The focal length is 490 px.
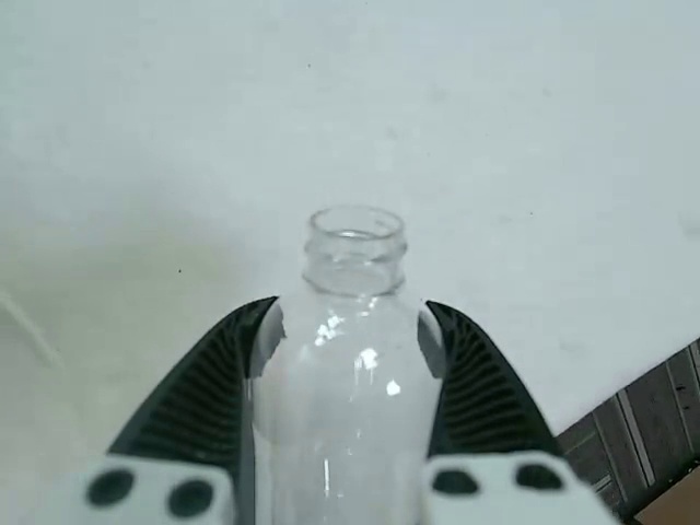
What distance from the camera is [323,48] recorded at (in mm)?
176

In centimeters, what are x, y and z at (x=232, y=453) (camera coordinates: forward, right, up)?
(8.5, -2.2, -3.3)

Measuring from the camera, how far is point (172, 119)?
0.543 feet

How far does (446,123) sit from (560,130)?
0.052m

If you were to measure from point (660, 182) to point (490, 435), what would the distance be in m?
0.190

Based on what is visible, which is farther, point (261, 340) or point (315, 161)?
point (315, 161)

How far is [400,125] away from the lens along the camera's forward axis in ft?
0.615

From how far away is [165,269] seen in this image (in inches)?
6.72

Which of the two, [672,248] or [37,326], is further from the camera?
[672,248]

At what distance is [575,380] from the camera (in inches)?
8.81

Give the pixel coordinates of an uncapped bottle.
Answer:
[354, 257]

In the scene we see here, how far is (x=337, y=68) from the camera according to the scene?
7.02 inches

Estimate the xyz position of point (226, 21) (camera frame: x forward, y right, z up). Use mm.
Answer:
(166, -44, 81)

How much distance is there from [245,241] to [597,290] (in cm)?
15.5

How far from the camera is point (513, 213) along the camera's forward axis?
0.205 metres

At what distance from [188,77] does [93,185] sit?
0.155 feet

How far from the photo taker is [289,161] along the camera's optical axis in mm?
178

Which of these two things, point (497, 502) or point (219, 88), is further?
point (219, 88)
